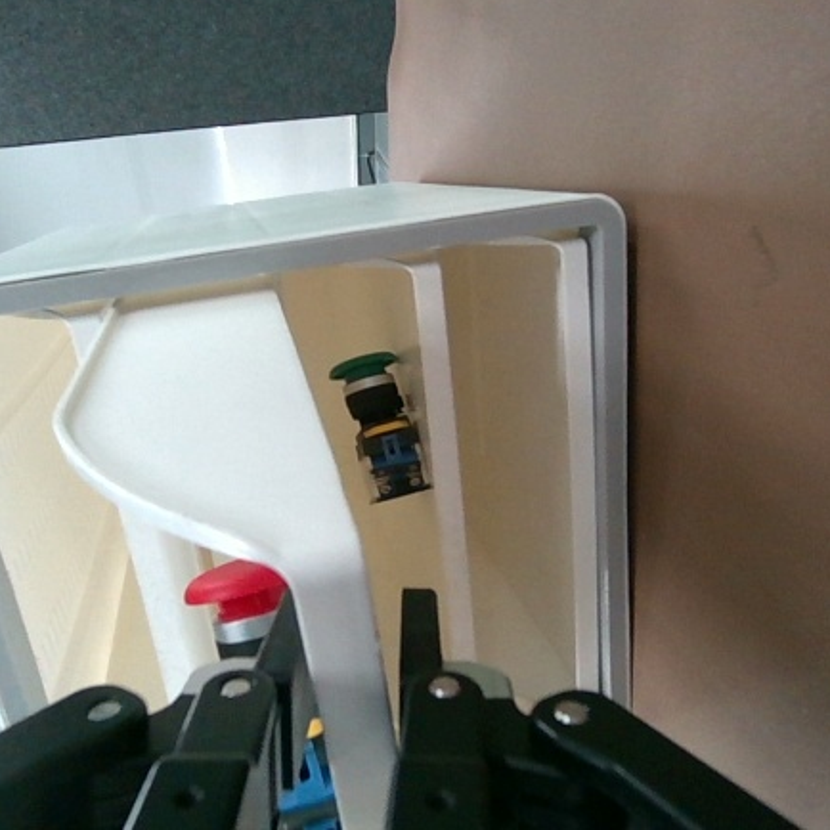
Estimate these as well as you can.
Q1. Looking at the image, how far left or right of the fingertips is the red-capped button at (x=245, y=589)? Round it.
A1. left by 0.03 metres

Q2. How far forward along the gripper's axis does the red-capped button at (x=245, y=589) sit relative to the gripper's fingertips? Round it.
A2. 0.02 metres

